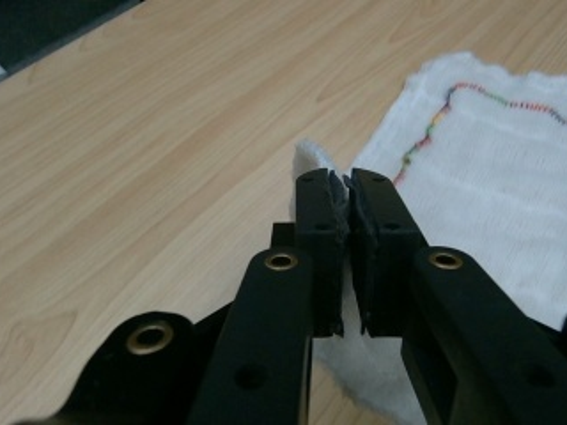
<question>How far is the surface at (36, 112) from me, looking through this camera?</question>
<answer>25 centimeters.</answer>
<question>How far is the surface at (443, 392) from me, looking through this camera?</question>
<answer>6 centimeters.</answer>
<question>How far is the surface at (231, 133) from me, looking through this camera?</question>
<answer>23 centimeters.</answer>
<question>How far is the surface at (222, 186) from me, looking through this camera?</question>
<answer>21 centimeters.</answer>
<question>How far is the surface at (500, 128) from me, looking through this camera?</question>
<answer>21 centimeters.</answer>
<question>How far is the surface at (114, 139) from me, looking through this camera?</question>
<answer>23 centimeters.</answer>
